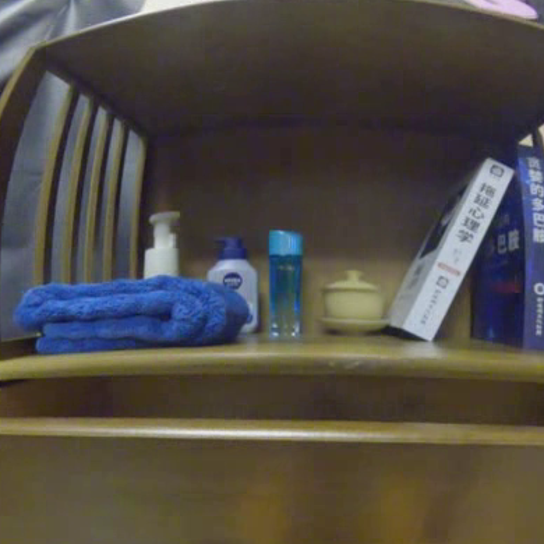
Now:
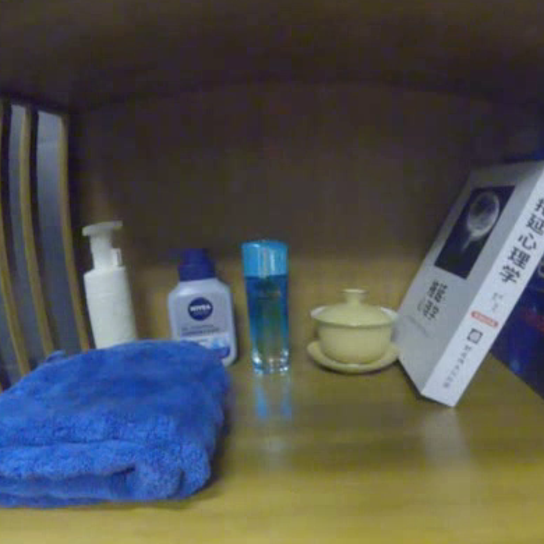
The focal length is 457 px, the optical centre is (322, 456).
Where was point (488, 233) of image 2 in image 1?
[451, 217]
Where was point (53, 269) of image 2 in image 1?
[122, 250]
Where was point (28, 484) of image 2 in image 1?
[84, 325]
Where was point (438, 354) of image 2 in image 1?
[414, 299]
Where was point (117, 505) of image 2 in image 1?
[147, 346]
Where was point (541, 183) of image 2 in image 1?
[483, 173]
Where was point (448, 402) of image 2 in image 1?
[426, 336]
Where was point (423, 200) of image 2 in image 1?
[414, 216]
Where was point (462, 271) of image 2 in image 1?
[435, 247]
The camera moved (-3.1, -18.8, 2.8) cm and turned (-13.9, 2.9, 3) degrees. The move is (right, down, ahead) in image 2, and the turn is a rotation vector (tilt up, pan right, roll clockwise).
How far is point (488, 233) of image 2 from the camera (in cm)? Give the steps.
In image 1: (451, 217)
Lens distortion: too large to triangulate
Estimated depth ~ 30.8 cm
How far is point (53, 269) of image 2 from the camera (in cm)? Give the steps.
In image 1: (122, 250)
Lens distortion: too large to triangulate
Estimated depth ~ 35.5 cm
